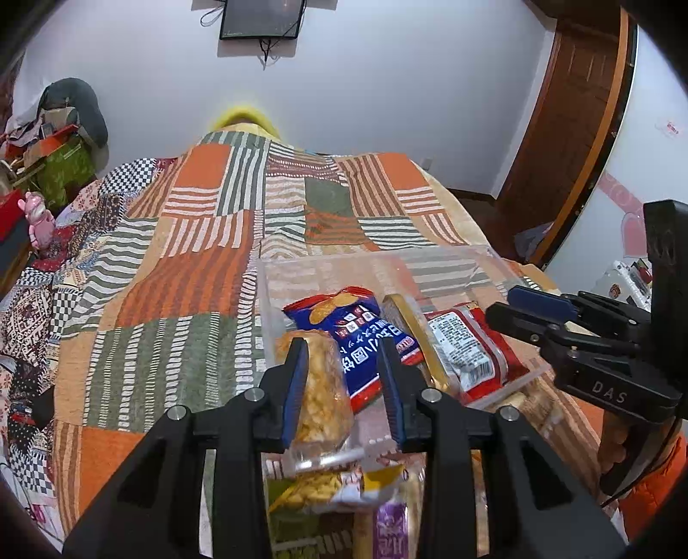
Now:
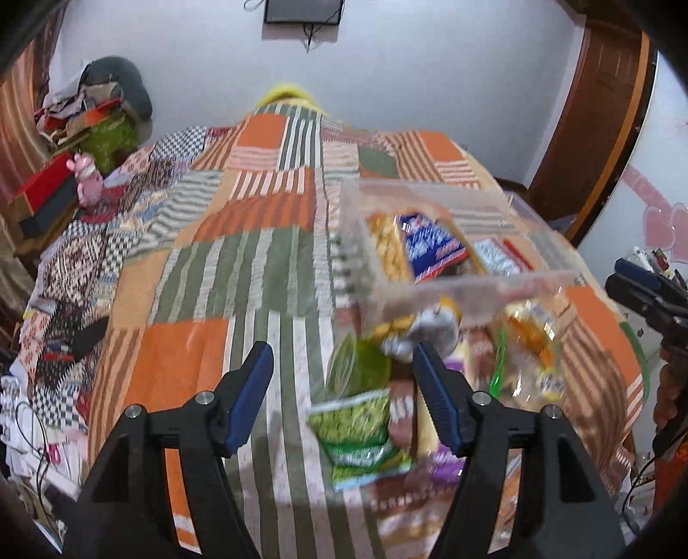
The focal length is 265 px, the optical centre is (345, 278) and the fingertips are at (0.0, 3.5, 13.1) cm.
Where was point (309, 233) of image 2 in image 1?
[232, 317]
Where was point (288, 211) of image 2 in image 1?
[212, 284]
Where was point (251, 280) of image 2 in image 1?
[167, 388]
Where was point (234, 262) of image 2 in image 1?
[151, 359]
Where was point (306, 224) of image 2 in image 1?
[229, 304]
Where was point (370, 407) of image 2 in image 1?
[296, 554]
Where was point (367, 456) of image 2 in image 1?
out of view
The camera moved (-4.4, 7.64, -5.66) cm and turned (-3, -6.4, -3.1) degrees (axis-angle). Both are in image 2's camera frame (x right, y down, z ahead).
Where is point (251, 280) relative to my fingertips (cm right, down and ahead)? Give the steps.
Match in image 1: (167, 388)
Lens distortion: too large to triangulate
Depth: about 25.2 cm
Right of the camera: about -9.3 cm
Down from the camera: about 0.2 cm
From the fingertips = (right, down, depth) - fingertips = (-9.3, 0.2, 25.2) - (0.0, 3.5, 13.1) = (-9.3, -3.3, 12.1) cm
Between the fingers? no
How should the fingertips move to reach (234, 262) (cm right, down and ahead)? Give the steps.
Match in image 1: (151, 359)
Lens distortion: too large to triangulate
Depth: about 27.4 cm
Right of the camera: about -12.2 cm
Down from the camera: about -1.8 cm
From the fingertips = (right, down, depth) - fingertips = (-12.2, -1.8, 27.4) - (0.0, 3.5, 13.1) = (-12.2, -5.3, 14.3) cm
Between the fingers? no
